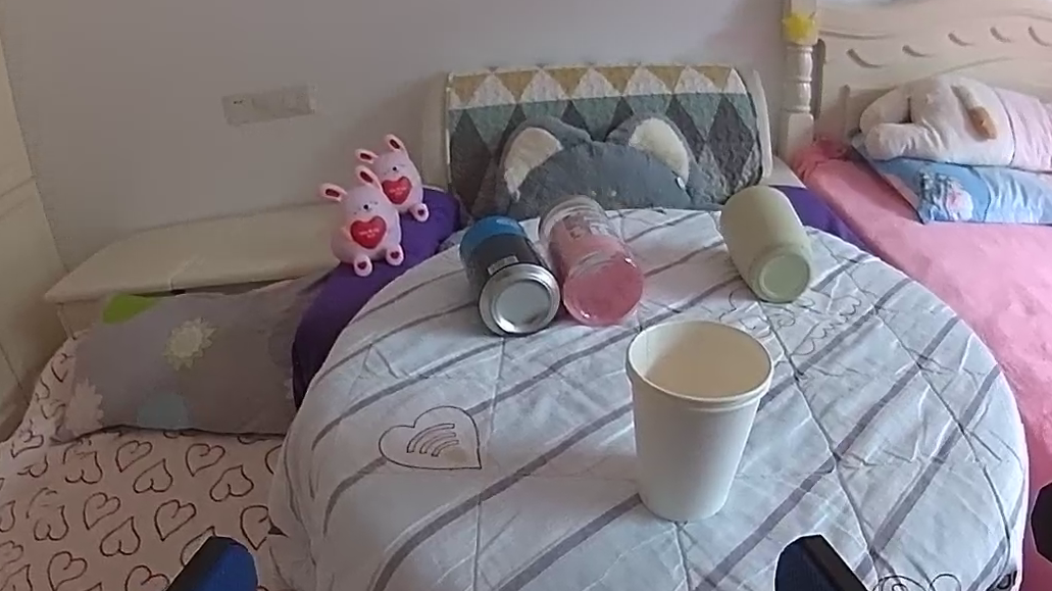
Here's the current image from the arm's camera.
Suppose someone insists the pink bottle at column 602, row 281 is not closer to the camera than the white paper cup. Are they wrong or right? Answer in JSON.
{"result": "right"}
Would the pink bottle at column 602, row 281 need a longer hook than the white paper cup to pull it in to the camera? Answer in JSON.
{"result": "yes"}
